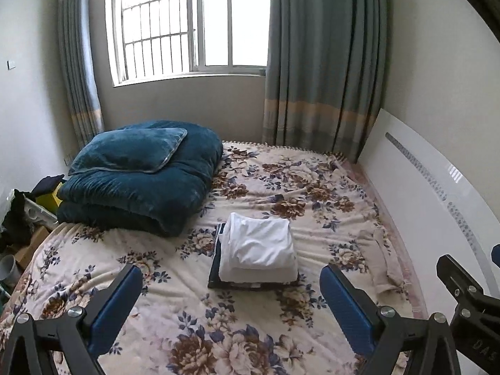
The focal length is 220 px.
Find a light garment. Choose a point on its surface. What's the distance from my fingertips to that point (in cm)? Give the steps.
Where the fingertips would meet: at (229, 259), depth ≈ 13.1 cm
Light garment: at (256, 248), depth ≈ 63.9 cm
Forward = object depth - fingertip depth = 63.9 - 13.1 = 50.8 cm
Right of the fingertips ≈ 8.2 cm
Down from the fingertips ≈ 10.2 cm
Total distance = √(forward² + right² + down²) = √(50.8² + 8.2² + 10.2²) = 52.5 cm
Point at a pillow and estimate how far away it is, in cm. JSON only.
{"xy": [127, 150], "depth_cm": 93.6}
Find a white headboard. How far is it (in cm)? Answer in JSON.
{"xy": [393, 164], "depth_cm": 98.0}
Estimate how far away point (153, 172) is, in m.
0.869
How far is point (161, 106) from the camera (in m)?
1.615
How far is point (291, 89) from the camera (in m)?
1.264
